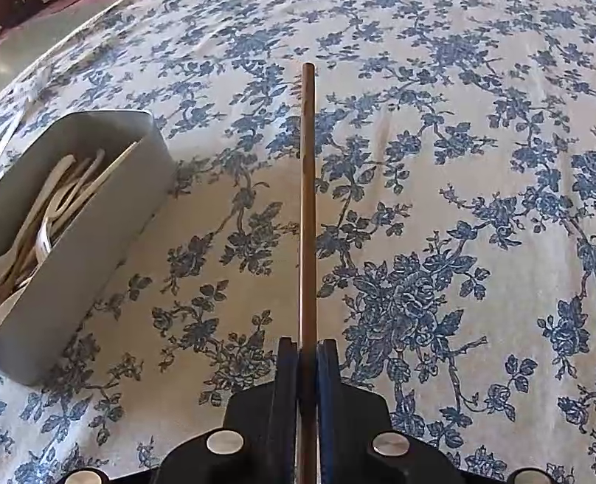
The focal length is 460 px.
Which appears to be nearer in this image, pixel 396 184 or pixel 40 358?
pixel 40 358

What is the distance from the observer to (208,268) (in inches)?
10.93

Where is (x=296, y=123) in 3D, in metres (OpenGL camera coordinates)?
(-0.001, 0.095, -0.358)

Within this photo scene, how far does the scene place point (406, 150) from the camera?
31.9cm

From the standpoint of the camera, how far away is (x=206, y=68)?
18.01 inches

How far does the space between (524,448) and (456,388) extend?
4.6cm

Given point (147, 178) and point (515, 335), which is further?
point (147, 178)

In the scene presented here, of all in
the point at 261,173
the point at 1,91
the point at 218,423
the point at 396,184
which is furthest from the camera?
the point at 1,91

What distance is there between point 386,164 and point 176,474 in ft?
0.901

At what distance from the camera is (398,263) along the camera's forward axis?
0.841ft

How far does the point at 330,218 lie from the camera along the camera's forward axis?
0.288 m

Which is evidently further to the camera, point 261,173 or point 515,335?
point 261,173

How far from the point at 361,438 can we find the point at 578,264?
8.43 inches

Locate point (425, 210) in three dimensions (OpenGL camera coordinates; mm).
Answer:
(80, 20, -278)

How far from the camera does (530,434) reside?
0.178 metres

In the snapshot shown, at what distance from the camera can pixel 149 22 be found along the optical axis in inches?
24.62

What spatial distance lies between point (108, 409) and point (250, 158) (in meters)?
0.206

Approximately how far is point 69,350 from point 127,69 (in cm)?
37.9

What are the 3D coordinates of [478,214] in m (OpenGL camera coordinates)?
(0.113, 0.017, -0.269)

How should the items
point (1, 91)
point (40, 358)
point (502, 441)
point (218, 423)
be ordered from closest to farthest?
point (502, 441) → point (218, 423) → point (40, 358) → point (1, 91)

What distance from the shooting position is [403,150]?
32.1 cm

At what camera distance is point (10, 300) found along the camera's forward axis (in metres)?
0.260

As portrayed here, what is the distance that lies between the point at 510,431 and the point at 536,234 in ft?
0.411
